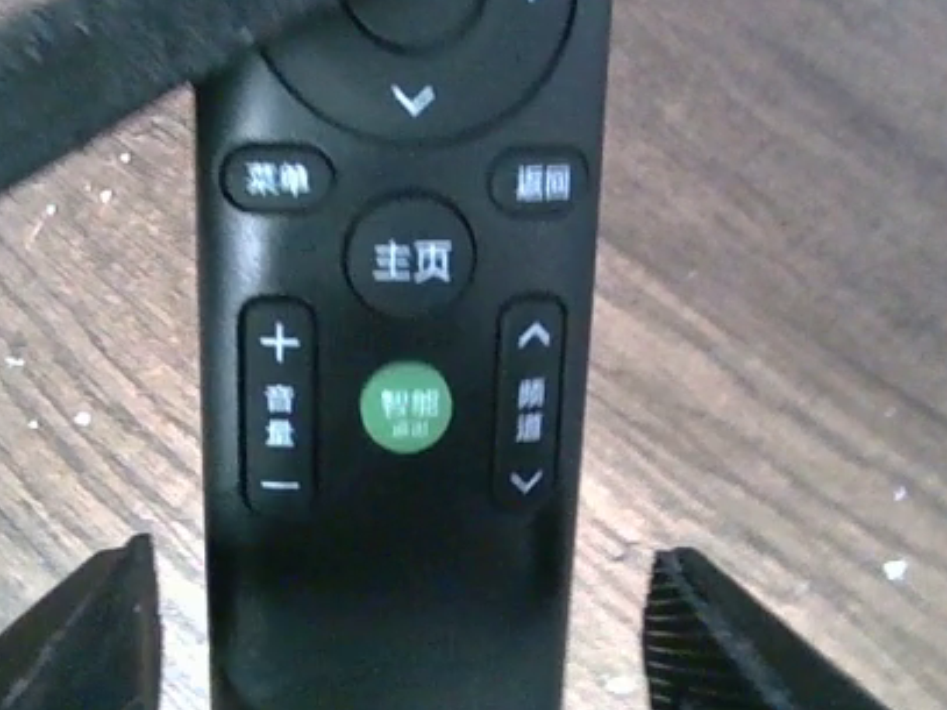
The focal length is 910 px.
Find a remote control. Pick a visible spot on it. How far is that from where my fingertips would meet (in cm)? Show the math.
Where the fingertips would meet: pixel (438, 604), depth ~ 9.5 cm
Remote control: pixel (399, 154), depth ~ 8.1 cm
Forward = object depth - fingertip depth = 8.1 - 9.5 = -1.4 cm
Right of the fingertips ~ -0.4 cm
Down from the fingertips ~ -4.5 cm
Total distance = sqrt(forward**2 + right**2 + down**2) = sqrt((-1.4)**2 + (-0.4)**2 + (-4.5)**2) = 4.7 cm
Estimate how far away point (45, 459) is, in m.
0.243
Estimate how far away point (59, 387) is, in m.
0.246
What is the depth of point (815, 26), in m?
0.233
